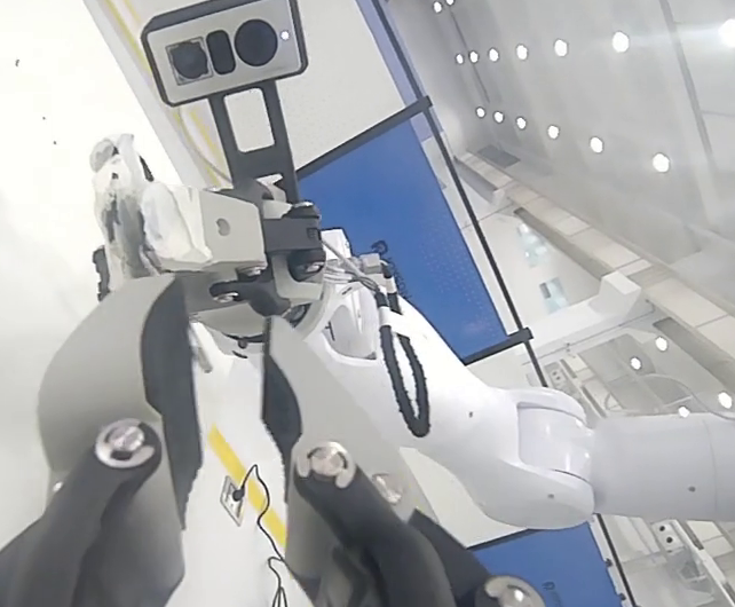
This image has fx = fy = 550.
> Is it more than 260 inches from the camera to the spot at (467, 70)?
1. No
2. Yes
2. Yes
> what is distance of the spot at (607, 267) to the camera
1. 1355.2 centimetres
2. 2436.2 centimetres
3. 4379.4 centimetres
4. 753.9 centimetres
4. 753.9 centimetres
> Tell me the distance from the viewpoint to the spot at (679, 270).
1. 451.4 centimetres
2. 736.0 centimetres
2. 736.0 centimetres
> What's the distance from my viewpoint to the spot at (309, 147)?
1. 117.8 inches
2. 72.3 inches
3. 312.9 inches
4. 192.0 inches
1. 117.8 inches
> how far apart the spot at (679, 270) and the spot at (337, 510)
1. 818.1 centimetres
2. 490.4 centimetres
1. 818.1 centimetres
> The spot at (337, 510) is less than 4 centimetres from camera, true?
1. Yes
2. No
2. No
